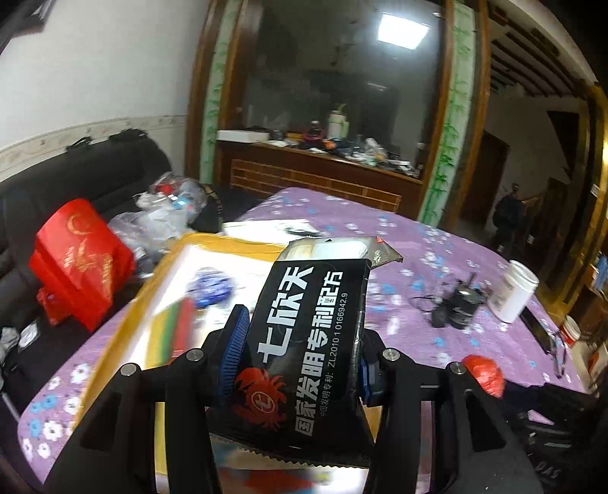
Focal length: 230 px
Comparing the spot at (159, 183) and the spot at (323, 276), the smaller distance from the camera belongs to the spot at (323, 276).
The distance between the lens and the spot at (105, 143) is 798 mm.
The camera sees the spot at (236, 71) at a depth of 1074 mm.
From the lens, the spot at (459, 87) is about 853 mm away.
Measured from the camera, the spot at (107, 209) is 777 mm away.
